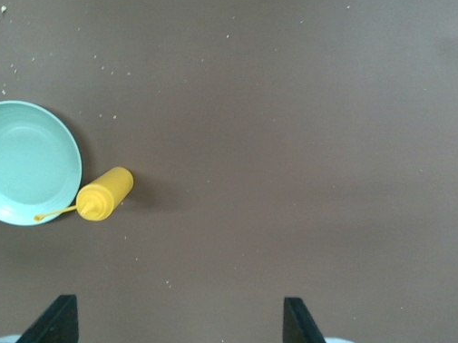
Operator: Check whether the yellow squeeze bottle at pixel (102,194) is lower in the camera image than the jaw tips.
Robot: No.
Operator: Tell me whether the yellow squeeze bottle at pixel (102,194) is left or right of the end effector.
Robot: Left.
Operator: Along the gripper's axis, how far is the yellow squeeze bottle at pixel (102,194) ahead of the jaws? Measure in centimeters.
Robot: About 27.2 cm.
